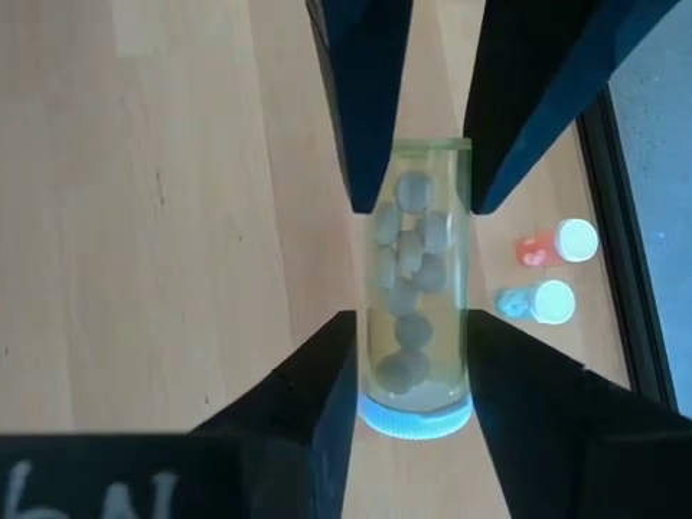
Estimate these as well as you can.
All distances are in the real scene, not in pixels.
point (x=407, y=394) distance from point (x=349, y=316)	21mm
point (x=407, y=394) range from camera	98mm
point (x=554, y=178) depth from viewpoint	349mm
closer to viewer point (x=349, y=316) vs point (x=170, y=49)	Point (x=349, y=316)
